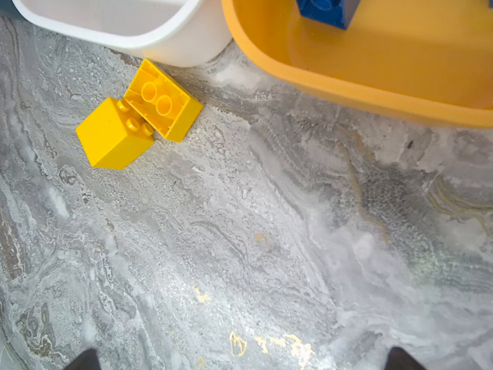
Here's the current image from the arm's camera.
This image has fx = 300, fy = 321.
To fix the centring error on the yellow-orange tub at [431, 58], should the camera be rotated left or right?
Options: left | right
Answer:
right
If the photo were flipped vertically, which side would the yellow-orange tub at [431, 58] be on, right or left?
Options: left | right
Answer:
right
